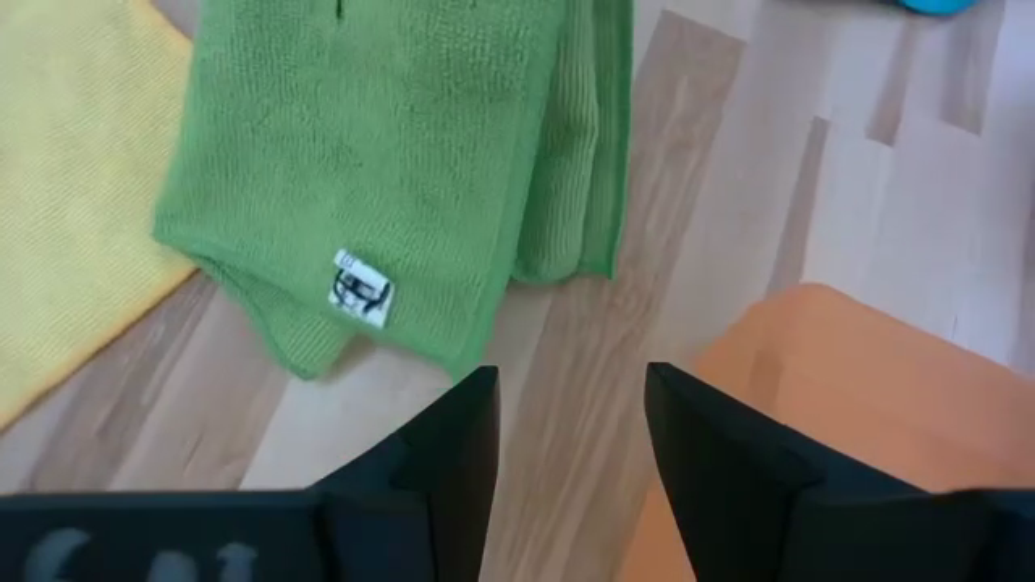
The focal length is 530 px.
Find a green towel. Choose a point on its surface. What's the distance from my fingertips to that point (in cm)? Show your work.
Where the fingertips would meet: pixel (571, 388), depth ~ 11.0 cm
Green towel: pixel (358, 160), depth ~ 17.1 cm
Forward = object depth - fingertip depth = 17.1 - 11.0 = 6.1 cm
Right of the fingertips ~ -6.4 cm
Down from the fingertips ~ -6.3 cm
Distance = sqrt(forward**2 + right**2 + down**2) = sqrt(6.1**2 + (-6.4)**2 + (-6.3)**2) = 10.9 cm
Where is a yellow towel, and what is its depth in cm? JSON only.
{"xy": [94, 55], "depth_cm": 22.8}
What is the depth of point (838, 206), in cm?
25.1
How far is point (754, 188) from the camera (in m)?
0.249
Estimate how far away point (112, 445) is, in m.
0.198
